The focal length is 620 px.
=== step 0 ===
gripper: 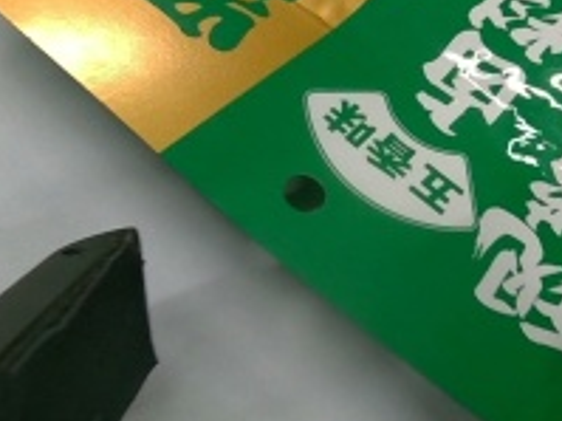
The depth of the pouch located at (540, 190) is 128 millimetres.
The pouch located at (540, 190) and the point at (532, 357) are 37 millimetres apart.
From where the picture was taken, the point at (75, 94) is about 135 millimetres away.
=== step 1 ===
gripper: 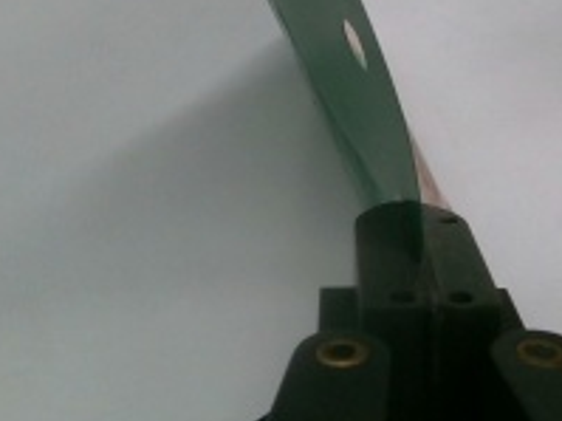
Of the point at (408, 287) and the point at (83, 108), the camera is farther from the point at (83, 108).
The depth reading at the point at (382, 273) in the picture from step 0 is 120 millimetres.
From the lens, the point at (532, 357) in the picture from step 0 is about 114 millimetres away.
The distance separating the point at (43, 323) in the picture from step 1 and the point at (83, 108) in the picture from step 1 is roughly 89 millimetres.
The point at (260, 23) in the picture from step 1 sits 292 millimetres from the camera.
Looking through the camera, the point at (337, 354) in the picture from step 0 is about 120 millimetres away.
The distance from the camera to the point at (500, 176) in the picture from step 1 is 301 millimetres.
